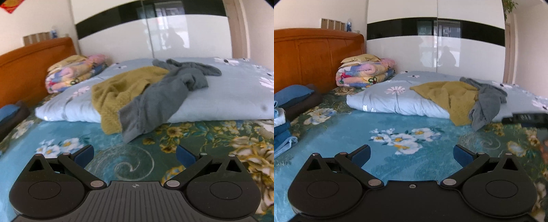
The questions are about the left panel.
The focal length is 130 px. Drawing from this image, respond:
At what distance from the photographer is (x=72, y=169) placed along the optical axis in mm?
64

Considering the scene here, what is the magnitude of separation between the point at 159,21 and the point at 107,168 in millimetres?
1585

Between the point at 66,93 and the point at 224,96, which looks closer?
the point at 224,96

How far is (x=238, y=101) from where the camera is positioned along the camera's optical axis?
26.4cm

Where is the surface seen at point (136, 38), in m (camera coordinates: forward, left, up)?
(1.372, -0.005, 0.979)

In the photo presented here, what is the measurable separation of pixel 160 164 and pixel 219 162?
171mm

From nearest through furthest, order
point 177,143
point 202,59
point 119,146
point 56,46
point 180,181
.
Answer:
1. point 180,181
2. point 177,143
3. point 119,146
4. point 202,59
5. point 56,46

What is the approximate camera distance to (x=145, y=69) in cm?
54.9

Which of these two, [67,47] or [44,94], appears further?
[67,47]

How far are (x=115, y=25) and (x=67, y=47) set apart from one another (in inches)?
26.54

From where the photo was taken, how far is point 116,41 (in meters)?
1.448

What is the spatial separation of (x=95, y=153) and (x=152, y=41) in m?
1.488

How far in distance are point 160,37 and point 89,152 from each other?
61.87 inches

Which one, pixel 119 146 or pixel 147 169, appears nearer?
pixel 147 169

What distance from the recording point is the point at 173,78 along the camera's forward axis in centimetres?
35.8

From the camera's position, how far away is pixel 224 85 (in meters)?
0.361

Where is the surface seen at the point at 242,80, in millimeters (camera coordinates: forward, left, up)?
(365, -428, 148)

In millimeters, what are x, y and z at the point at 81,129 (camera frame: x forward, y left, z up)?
(409, 183, -38)

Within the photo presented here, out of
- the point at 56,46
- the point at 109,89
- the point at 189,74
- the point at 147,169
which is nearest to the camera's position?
the point at 147,169

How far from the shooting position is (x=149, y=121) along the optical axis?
302 mm

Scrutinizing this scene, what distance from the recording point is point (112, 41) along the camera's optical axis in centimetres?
146.4

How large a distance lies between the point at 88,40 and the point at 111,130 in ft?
5.778

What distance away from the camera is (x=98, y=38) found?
1475mm
